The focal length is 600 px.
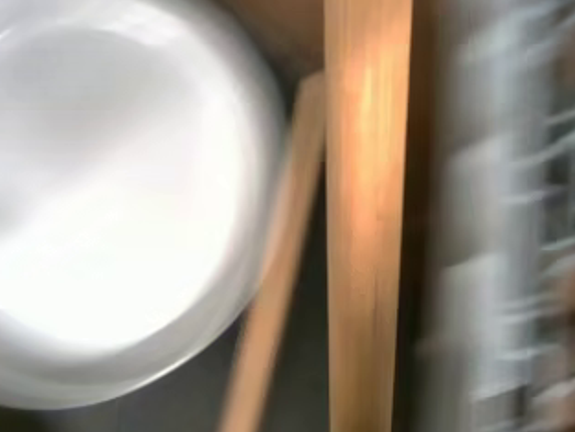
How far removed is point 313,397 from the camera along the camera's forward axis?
264 millimetres

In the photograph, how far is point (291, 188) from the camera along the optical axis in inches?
10.22

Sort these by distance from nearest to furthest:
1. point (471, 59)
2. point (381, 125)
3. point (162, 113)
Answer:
point (381, 125), point (471, 59), point (162, 113)

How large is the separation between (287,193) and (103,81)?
0.348ft

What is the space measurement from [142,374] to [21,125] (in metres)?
0.131

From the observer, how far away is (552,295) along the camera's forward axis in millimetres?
245

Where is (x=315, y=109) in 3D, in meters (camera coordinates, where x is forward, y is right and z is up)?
(0.265, 0.013, 0.046)

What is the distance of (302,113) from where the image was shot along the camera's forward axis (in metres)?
0.266

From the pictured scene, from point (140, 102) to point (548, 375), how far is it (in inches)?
8.73

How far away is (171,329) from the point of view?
0.898 ft

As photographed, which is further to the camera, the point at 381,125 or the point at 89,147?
the point at 89,147

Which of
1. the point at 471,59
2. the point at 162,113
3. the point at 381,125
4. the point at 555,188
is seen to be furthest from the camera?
the point at 162,113

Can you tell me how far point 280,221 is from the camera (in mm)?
257

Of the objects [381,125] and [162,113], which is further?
[162,113]

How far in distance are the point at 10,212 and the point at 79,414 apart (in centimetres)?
10.0

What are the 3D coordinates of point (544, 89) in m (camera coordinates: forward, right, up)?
(0.255, 0.113, 0.056)

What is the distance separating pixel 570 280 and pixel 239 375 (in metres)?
0.152

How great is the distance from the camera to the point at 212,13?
0.276 meters

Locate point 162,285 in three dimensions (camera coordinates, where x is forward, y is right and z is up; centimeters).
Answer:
(28.0, -5.7, -3.2)

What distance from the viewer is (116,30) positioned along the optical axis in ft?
0.954

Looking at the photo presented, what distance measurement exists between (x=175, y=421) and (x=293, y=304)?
0.077m

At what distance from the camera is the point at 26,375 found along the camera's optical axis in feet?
0.907
